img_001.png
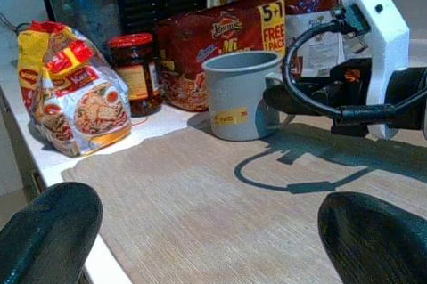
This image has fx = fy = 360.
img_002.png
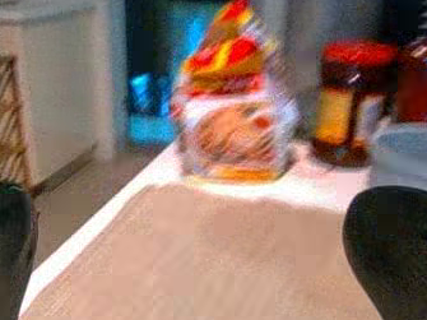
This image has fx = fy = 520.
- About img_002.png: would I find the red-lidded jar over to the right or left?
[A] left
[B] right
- B
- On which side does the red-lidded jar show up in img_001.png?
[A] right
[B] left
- B
